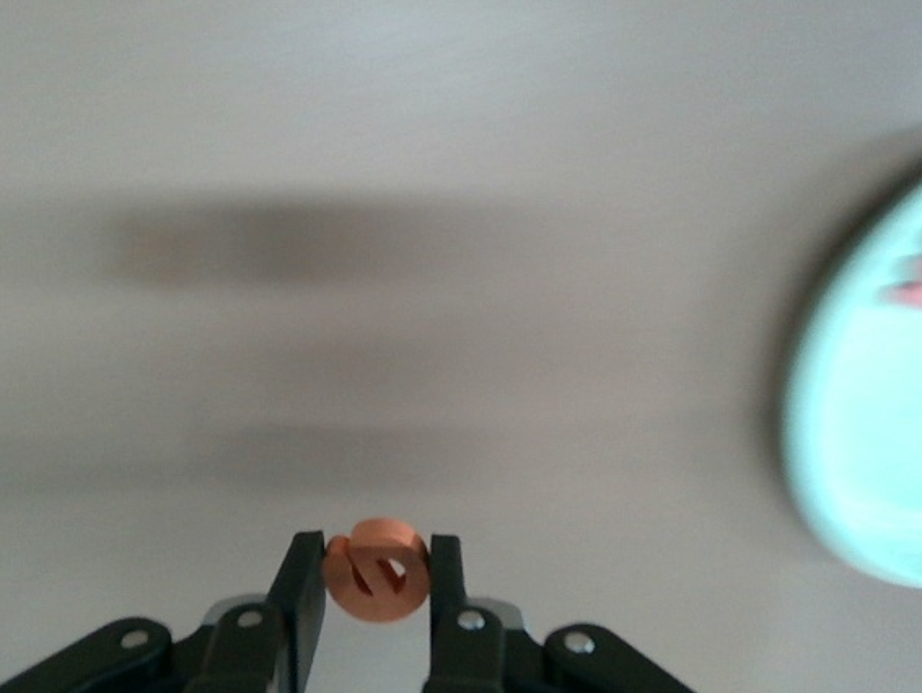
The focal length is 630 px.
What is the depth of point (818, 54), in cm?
21.9
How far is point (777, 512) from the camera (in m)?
0.28
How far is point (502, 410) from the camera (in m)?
0.25
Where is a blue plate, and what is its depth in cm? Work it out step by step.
Location: (860, 405)
Opposite edges: (860, 232), (860, 568)
Size in the image = 568 − 232 = 336 px
True size ≈ 14.0 cm
Distance from the camera = focal length × true size ÷ size in the image = 630 × 14.0 ÷ 336 = 26.2 cm
